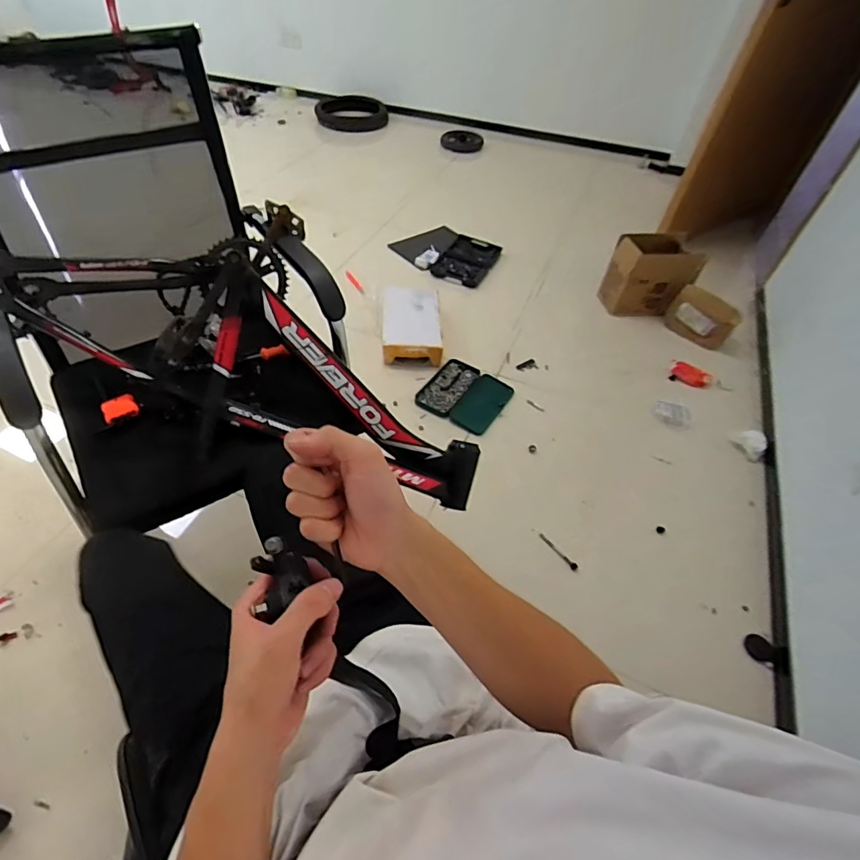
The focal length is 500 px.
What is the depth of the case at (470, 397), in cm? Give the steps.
Opposite edges: (430, 378), (499, 414)
Real size ≈ 25.1 cm
Apparent size = √((499 − 430)² + (414 − 378)²) = 78 px
Depth = focal length × real size / apparent size = 500 × 25.1 / 78 = 160.9 cm
